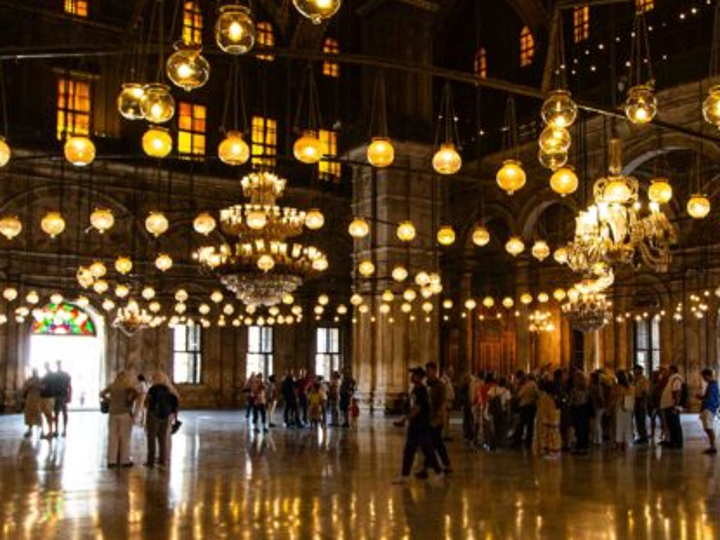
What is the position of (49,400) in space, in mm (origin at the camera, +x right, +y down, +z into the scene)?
(-5480, 2362, 15475)

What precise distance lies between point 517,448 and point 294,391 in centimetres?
641

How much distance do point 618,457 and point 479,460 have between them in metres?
2.01

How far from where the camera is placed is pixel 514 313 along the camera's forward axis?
937 inches

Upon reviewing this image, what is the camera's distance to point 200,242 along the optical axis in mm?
25493

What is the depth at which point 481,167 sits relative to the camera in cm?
2072

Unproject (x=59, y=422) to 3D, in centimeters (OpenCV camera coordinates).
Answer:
(-641, 334, 1868)

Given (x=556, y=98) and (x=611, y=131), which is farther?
(x=611, y=131)

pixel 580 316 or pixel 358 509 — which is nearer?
pixel 358 509

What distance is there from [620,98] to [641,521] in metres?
15.9

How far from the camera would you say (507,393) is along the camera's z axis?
12.9m

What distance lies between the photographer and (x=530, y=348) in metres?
23.5

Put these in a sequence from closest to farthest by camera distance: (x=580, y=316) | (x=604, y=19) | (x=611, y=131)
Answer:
(x=611, y=131), (x=580, y=316), (x=604, y=19)

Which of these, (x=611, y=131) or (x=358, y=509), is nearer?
(x=358, y=509)

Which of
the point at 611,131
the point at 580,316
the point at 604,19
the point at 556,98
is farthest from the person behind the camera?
the point at 604,19

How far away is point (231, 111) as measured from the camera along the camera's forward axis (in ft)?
85.8

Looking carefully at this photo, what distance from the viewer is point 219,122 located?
26032 mm

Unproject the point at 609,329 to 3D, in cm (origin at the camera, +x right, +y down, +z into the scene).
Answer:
(717, 170, 2329)

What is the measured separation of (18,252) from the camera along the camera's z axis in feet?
76.1

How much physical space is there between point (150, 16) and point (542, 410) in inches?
697

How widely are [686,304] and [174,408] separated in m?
14.8

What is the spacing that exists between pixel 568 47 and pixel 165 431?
51.6 ft

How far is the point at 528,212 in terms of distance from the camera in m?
21.4
